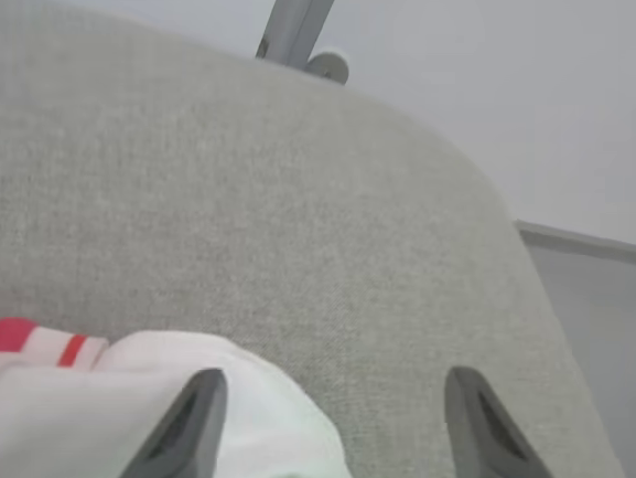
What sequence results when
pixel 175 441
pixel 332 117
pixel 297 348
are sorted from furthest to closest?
pixel 332 117
pixel 297 348
pixel 175 441

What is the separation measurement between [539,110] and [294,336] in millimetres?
576

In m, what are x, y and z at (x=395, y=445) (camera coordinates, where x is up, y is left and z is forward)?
(-0.077, -0.029, 0.197)

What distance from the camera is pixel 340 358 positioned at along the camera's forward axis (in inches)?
8.28

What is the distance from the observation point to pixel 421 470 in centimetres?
19.5

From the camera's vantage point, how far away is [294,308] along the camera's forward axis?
216 millimetres

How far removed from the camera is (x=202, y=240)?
0.705ft

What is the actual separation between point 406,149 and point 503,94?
0.37 m

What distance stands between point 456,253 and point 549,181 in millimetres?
598

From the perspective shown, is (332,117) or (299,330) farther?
(332,117)

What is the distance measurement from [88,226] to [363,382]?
0.12 metres

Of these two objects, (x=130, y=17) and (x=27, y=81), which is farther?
(x=130, y=17)

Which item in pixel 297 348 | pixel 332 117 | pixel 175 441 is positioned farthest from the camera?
pixel 332 117

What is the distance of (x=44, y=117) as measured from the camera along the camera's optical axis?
218 millimetres

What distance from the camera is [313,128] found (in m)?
0.29

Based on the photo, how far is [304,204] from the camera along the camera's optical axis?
0.26 metres

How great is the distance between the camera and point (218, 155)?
250mm

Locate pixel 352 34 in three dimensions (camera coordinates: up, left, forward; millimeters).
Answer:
(186, -31, 516)

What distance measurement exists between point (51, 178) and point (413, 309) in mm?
158

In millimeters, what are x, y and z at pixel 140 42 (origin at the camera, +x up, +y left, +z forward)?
(96, 87, 275)

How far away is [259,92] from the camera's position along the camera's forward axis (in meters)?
0.29

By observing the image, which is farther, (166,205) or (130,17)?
(130,17)
